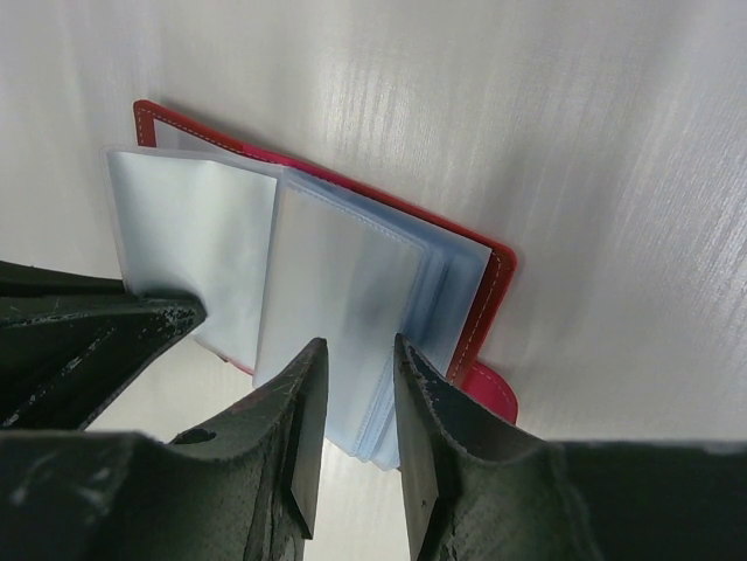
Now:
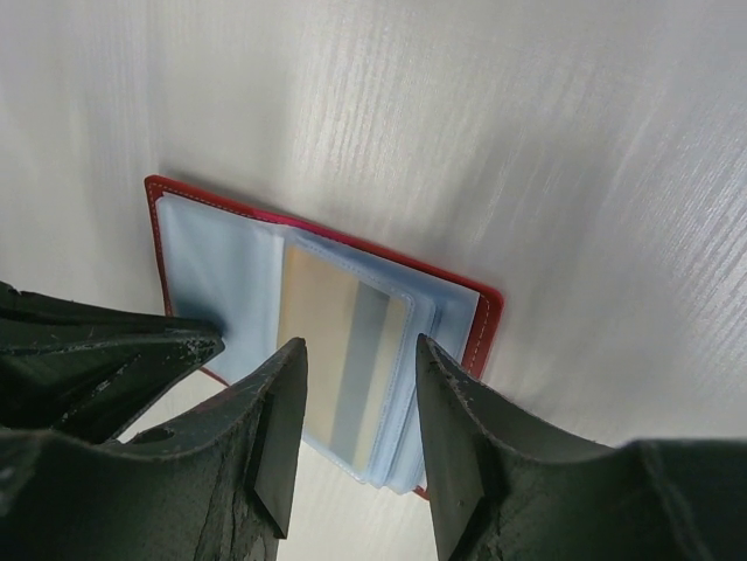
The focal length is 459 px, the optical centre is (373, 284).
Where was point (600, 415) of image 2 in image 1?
[546, 361]
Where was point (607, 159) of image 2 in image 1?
[505, 78]
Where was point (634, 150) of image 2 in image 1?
[528, 63]
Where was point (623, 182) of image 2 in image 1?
[524, 100]
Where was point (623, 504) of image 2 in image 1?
on the gripper
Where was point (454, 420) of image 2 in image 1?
on the gripper
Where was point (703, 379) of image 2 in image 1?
[640, 304]
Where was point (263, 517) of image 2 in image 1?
on the gripper
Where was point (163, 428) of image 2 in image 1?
on the gripper
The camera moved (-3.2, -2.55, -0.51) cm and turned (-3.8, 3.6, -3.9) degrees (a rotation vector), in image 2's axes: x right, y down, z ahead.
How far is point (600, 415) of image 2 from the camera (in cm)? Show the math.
In image 1: (546, 361)
Lens distortion: small
Without the rotation = (546, 361) rotated by (3.8, -3.6, 3.9) degrees = (508, 339)
Disparity in x = 508 - 600 = -92 px
Pixels from centre = 508 - 373 = 135 px
Depth = (focal length * move right - pixels from centre * move ahead) / disparity = (459 * (-3.2) - 135 * (-0.51)) / (-92) = (-1468.8 - (-68.85)) / (-92) = -1399.95 / (-92) = 15.2 cm
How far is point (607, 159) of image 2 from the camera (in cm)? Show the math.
In image 1: (505, 78)
Lens distortion: small
Without the rotation = (505, 78) rotated by (3.8, -3.6, 3.9) degrees = (493, 53)
Disparity in x = 493 - 607 = -114 px
Pixels from centre = 493 - 373 = 120 px
Depth = (focal length * move right - pixels from centre * move ahead) / disparity = (459 * (-3.2) - 120 * (-0.51)) / (-114) = (-1468.8 - (-61.2)) / (-114) = -1407.6 / (-114) = 12.3 cm
